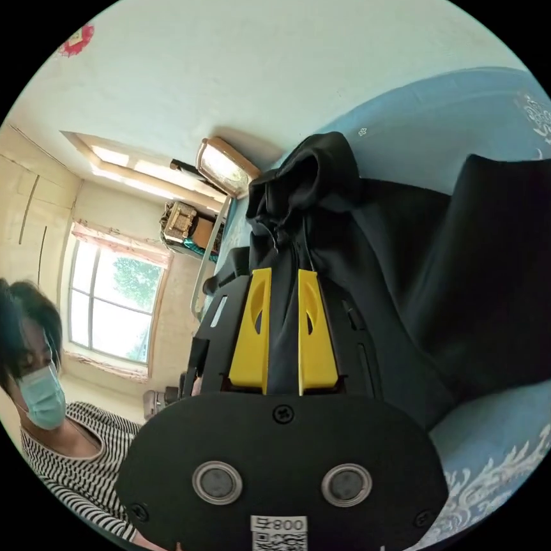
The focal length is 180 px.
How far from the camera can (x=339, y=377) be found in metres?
0.059

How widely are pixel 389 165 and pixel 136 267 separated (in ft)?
10.366

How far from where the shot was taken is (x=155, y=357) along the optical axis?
2503mm

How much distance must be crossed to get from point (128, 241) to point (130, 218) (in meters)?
0.338

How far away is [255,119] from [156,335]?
313.5 centimetres

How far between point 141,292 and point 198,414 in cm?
321.1

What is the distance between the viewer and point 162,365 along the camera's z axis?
2557 mm

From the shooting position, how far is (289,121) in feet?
1.536

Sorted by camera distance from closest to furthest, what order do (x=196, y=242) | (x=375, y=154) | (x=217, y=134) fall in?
(x=375, y=154)
(x=217, y=134)
(x=196, y=242)

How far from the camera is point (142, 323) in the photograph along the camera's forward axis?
2.488 meters

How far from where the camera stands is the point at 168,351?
8.522ft

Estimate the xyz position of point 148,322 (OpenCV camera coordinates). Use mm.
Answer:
(-2125, 759, 2529)

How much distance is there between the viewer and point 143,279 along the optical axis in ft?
7.945

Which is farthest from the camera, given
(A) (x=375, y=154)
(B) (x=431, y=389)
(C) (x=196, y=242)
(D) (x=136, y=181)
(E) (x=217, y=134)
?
(C) (x=196, y=242)

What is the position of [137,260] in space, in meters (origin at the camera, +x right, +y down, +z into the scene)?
(-2.065, -0.233, 2.251)

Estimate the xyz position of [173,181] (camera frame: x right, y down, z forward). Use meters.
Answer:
(-1.038, -0.945, 1.529)

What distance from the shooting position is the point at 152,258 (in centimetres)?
233.1

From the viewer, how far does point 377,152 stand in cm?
24.2

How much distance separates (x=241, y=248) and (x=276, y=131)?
1.488 feet

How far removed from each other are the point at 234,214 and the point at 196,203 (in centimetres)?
108.8

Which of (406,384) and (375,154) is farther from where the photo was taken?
(375,154)

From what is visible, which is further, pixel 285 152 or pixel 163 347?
pixel 163 347

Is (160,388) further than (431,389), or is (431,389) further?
(160,388)
